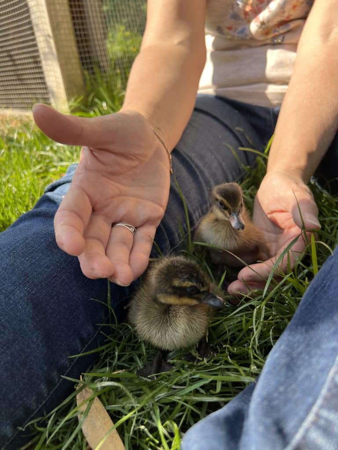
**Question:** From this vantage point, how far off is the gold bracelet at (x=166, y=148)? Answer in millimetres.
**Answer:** 556

